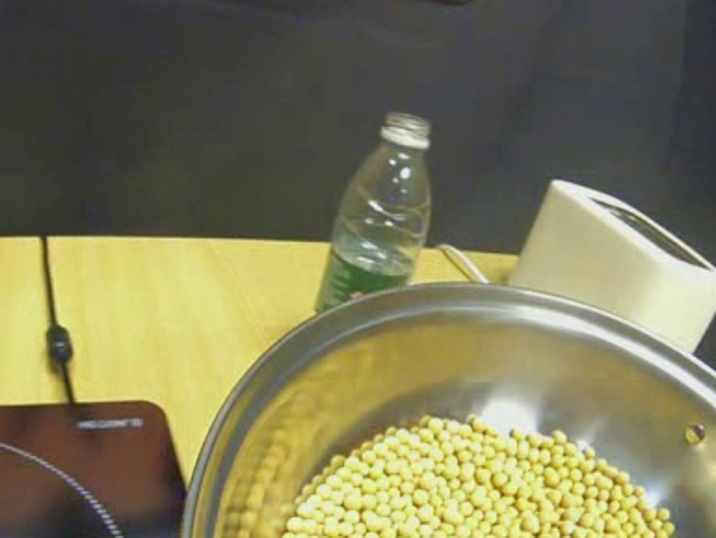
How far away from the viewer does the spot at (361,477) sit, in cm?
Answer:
approximately 23.4 cm
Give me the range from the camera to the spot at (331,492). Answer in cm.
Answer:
approximately 22.2 cm
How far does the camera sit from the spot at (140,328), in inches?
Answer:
approximately 18.7 in
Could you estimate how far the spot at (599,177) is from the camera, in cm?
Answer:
approximately 92.9 cm
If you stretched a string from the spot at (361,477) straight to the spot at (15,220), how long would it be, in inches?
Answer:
approximately 21.6 in
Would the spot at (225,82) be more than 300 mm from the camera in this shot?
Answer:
yes
